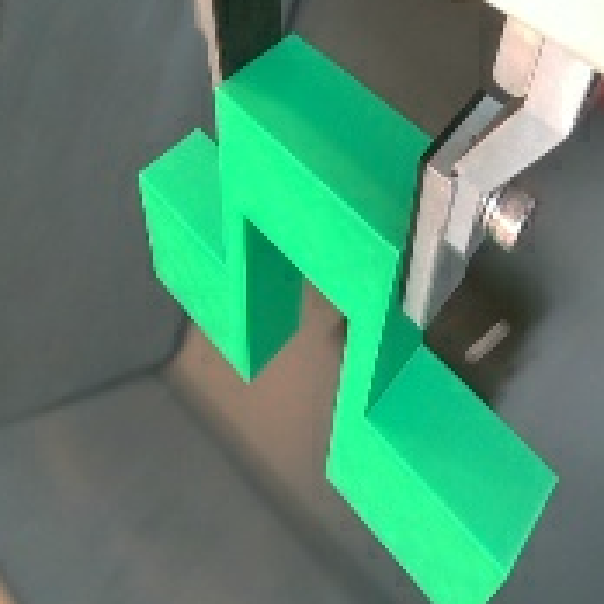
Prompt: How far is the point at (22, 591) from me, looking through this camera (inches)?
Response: ~18.4 inches.

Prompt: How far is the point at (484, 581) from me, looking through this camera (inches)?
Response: ~6.0 inches.

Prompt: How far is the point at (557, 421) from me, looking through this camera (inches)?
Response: ~15.3 inches.

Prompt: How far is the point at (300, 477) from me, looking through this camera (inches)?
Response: ~19.4 inches.

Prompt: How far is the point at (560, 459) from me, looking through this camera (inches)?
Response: ~15.3 inches.

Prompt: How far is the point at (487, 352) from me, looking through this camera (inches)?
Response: ~15.8 inches.

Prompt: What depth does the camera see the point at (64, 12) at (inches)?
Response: ~16.5 inches.

